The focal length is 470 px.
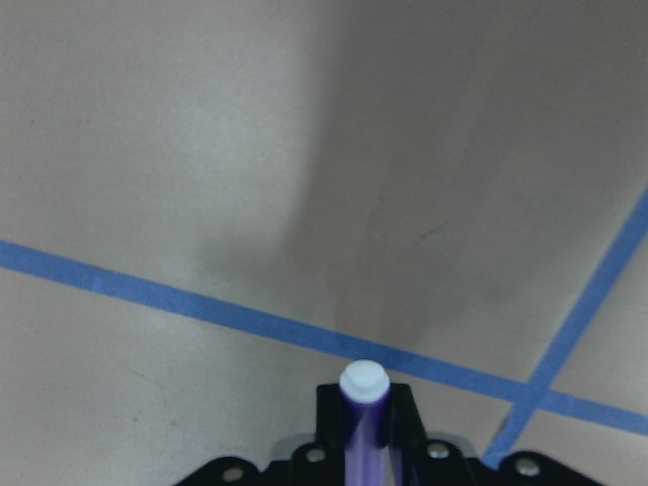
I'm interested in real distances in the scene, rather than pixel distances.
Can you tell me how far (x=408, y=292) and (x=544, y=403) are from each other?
8.0cm

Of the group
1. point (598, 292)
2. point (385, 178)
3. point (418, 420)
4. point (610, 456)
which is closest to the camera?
point (418, 420)

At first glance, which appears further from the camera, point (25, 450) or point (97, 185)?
point (25, 450)

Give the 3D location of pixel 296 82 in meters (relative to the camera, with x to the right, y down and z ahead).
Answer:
(-0.009, -0.048, 0.138)

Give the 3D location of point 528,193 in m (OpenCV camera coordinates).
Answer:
(0.067, -0.017, 0.157)

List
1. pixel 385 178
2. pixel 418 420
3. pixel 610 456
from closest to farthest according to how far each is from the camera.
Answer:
pixel 418 420 < pixel 385 178 < pixel 610 456

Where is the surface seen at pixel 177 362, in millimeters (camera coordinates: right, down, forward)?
(-55, 44, 174)

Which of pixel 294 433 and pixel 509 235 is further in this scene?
pixel 294 433

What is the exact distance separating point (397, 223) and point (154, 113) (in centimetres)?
8.3

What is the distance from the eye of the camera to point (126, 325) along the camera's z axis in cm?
16.7

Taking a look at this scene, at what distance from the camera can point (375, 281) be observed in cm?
16.6

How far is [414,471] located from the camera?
0.107m

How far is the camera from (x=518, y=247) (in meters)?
0.164

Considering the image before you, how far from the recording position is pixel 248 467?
0.105 meters

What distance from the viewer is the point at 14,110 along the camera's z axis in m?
0.137

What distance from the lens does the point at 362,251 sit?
161mm

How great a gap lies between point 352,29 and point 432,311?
0.325 feet

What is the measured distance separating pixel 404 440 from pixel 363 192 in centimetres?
7.5

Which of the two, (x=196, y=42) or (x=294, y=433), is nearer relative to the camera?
(x=196, y=42)

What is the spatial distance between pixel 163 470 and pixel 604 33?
0.223 metres

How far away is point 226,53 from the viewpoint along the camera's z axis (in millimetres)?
134

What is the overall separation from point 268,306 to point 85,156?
2.99 inches

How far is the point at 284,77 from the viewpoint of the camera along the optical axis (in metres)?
0.138
